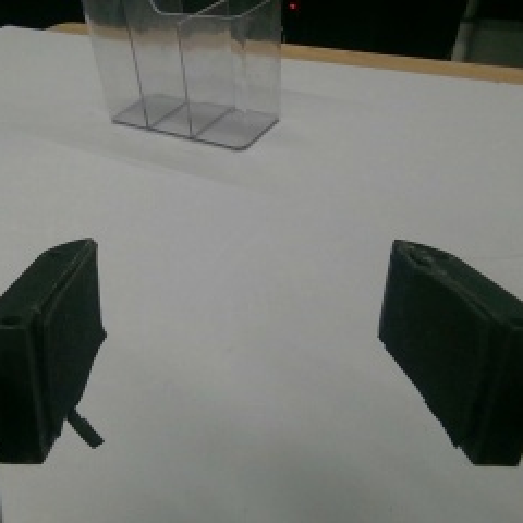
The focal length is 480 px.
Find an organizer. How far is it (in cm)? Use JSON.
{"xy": [186, 53], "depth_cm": 29.9}
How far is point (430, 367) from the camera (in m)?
0.086
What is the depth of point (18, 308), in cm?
7.2
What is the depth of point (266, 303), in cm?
21.9
